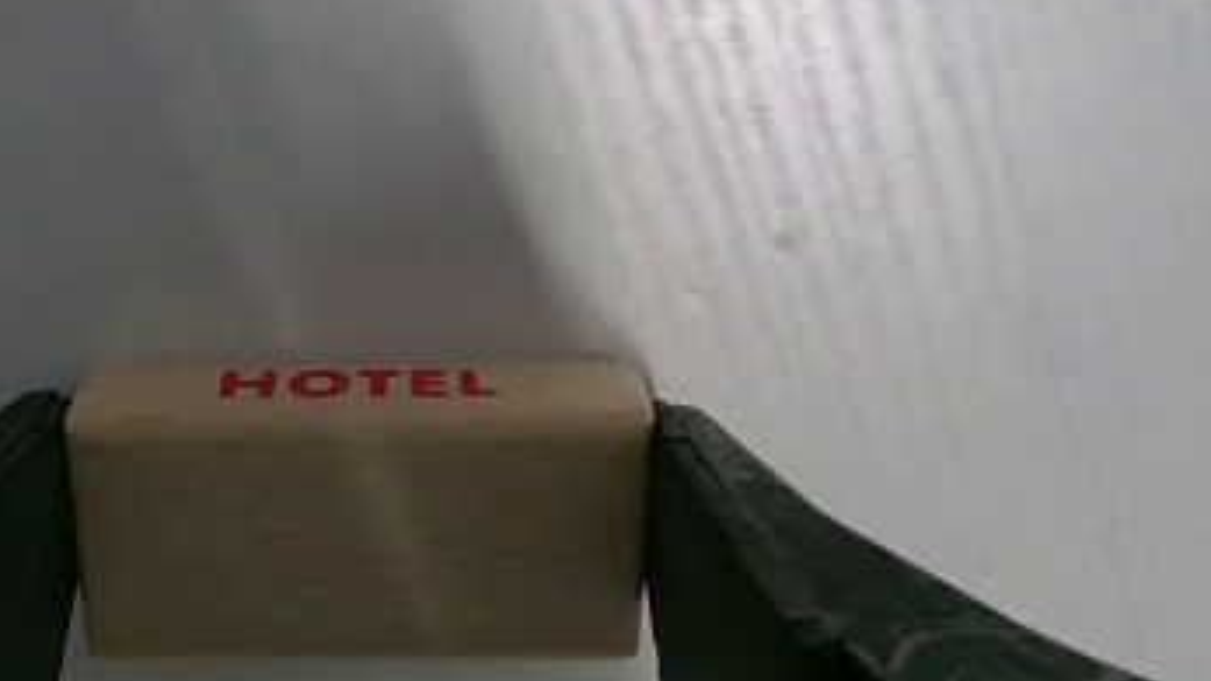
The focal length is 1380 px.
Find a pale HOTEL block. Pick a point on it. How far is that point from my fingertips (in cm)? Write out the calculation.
Where the fingertips would meet: at (363, 433), depth ≈ 14.9 cm
Pale HOTEL block: at (364, 539), depth ≈ 13.9 cm
Forward = object depth − fingertip depth = 13.9 − 14.9 = -1.0 cm
Right of the fingertips ≈ 0.0 cm
Down from the fingertips ≈ 1.0 cm
Total distance = √(forward² + right² + down²) = √((-1.0)² + 0.0² + 1.0²) = 1.4 cm
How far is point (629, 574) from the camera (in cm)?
14.1
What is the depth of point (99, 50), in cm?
13.8
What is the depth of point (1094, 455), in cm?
16.1
